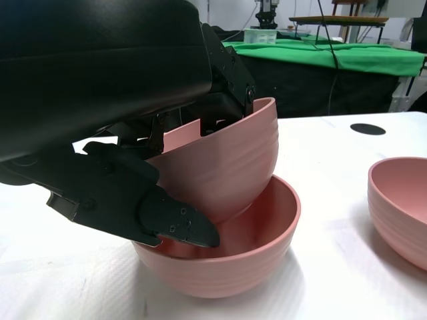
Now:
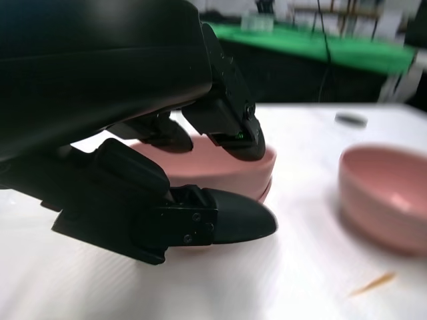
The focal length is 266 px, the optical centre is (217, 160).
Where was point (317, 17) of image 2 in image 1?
[321, 25]
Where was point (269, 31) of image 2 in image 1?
[273, 42]
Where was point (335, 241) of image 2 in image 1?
[372, 270]
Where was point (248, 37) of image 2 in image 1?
[252, 48]
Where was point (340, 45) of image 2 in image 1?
[346, 51]
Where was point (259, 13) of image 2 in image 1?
[261, 25]
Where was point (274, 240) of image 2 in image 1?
[300, 274]
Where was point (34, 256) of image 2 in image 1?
[26, 307]
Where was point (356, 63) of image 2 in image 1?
[365, 68]
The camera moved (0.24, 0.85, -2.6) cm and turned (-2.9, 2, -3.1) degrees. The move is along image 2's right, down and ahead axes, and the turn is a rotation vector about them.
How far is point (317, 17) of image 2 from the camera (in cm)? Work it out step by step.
In image 1: (321, 25)
Lens distortion: small
Corrected for the turn = (321, 25) rotated by (2.9, -2, 3.1) degrees = (321, 15)
Disparity in x = 321 - 317 = 4 px, too small to triangulate
Estimated depth ≈ 105.3 cm
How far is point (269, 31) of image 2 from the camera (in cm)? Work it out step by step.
In image 1: (273, 42)
Lens distortion: small
Corrected for the turn = (273, 42) rotated by (2.9, -2, 3.1) degrees = (271, 29)
Disparity in x = 271 - 269 = 2 px, too small to triangulate
Estimated depth ≈ 94.7 cm
